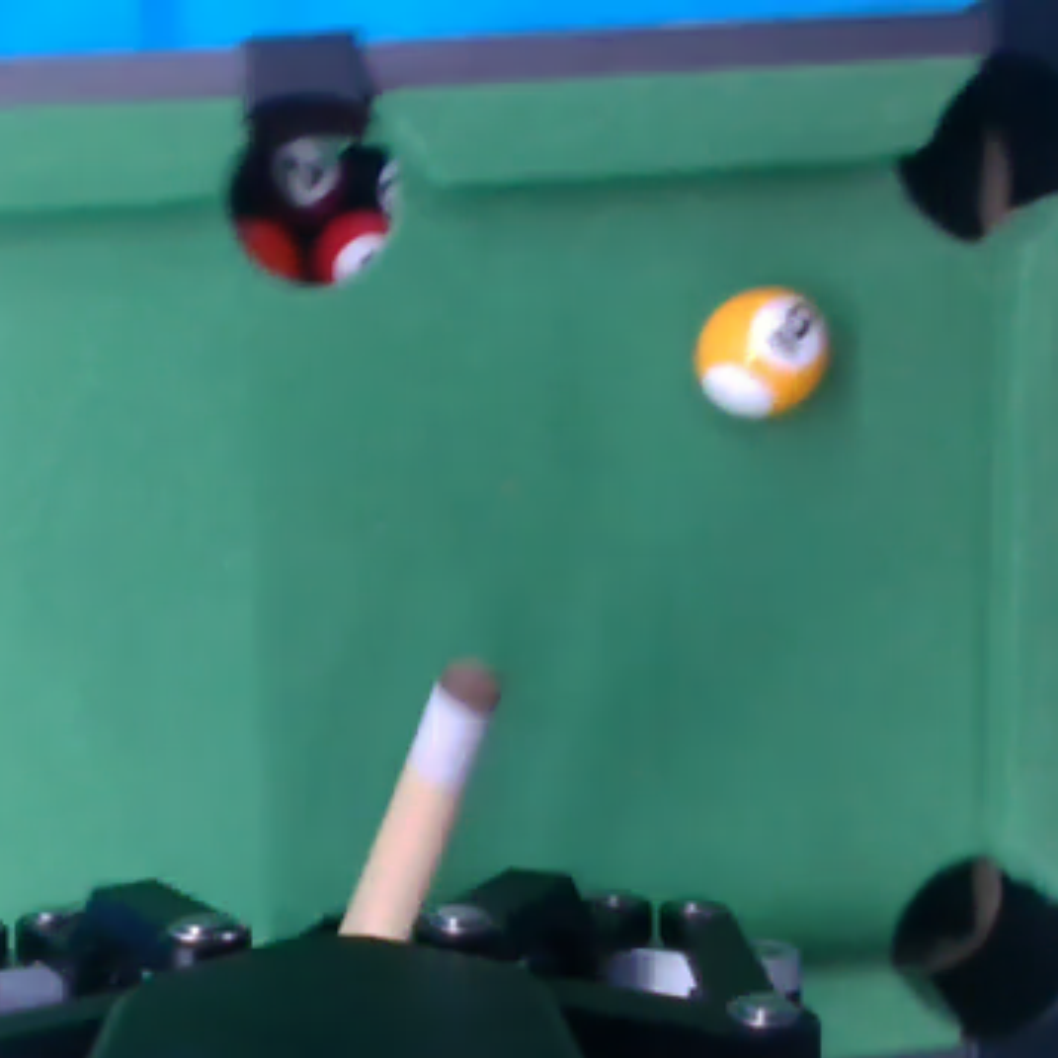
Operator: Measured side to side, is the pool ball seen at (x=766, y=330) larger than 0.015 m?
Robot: Yep
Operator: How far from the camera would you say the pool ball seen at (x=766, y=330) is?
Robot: About 27.2 cm
